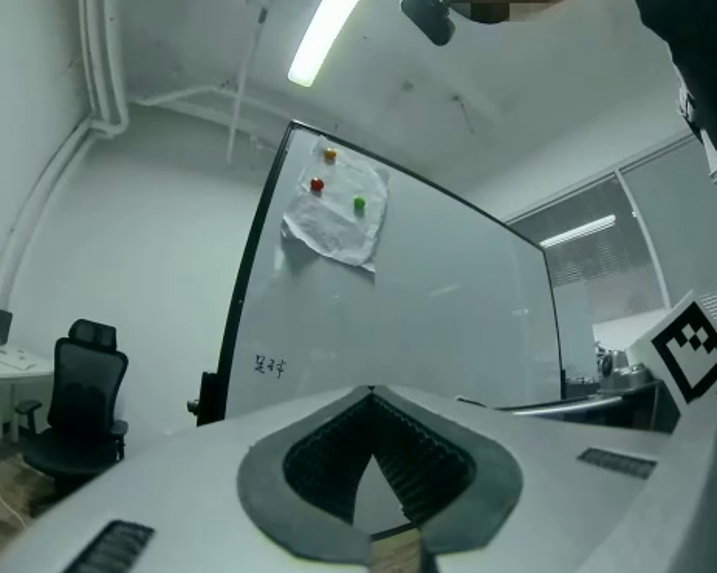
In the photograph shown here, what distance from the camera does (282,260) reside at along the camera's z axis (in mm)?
406

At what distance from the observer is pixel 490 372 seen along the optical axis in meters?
0.568

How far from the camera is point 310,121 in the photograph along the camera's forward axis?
7.510ft

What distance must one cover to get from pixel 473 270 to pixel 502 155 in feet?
7.299

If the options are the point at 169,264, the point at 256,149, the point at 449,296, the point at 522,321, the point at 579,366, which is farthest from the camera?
the point at 256,149

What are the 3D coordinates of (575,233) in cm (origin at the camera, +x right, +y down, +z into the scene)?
(167.5, -39.9, 136.4)

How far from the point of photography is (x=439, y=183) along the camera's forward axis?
2.758m

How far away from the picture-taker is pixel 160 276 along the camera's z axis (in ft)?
5.287

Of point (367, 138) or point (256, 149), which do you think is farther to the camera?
point (367, 138)

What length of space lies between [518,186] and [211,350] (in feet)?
9.978

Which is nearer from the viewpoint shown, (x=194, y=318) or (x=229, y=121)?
(x=194, y=318)

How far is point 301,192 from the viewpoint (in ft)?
1.492

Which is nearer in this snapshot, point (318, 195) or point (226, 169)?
point (318, 195)

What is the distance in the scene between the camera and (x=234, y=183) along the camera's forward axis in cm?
214.0

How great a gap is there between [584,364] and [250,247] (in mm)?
1983

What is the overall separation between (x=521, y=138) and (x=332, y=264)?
2.628 m

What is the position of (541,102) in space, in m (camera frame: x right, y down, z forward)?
(1.839, -1.863, 1.572)

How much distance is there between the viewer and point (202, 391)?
0.295m

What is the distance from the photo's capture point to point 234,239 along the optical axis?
2.026 meters

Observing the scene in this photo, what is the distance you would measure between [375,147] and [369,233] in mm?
2710

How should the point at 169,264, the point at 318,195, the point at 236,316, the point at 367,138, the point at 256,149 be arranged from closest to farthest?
the point at 236,316 < the point at 318,195 < the point at 169,264 < the point at 256,149 < the point at 367,138

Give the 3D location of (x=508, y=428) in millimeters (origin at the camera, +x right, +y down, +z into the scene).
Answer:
(46, 46, 60)

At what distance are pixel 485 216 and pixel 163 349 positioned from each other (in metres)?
2.238
